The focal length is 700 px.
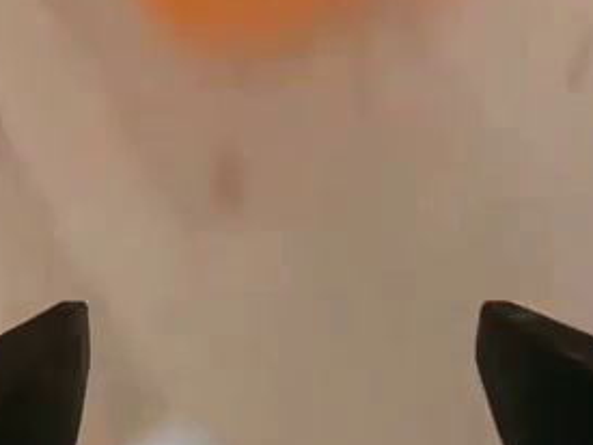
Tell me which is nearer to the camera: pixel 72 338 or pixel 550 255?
pixel 72 338

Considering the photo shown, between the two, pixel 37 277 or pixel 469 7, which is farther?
pixel 37 277

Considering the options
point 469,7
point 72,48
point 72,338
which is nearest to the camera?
point 72,338

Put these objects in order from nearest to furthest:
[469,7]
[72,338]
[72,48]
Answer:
[72,338] → [469,7] → [72,48]

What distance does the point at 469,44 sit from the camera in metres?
0.25

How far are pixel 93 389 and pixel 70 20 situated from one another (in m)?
0.15

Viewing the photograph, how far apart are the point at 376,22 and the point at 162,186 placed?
99mm

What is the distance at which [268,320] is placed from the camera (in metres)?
0.27

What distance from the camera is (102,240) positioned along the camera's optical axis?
0.27m

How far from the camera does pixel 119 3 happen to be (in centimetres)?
26.1

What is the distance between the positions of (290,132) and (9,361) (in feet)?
0.62

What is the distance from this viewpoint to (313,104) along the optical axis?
0.840 ft

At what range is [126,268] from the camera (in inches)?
10.76

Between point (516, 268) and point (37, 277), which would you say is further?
point (37, 277)

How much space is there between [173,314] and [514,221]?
13.0 cm

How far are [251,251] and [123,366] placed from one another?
0.07 m

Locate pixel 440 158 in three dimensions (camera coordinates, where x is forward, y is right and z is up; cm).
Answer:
(25.2, 5.0, 2.2)

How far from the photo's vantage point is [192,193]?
0.27m

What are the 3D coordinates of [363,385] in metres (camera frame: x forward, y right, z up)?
(0.266, 0.024, -0.061)

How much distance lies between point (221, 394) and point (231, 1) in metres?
0.15

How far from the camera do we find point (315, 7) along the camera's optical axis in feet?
0.82

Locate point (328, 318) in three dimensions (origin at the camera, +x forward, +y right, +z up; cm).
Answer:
(26.5, 1.1, -3.6)

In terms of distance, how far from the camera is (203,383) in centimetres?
27.5
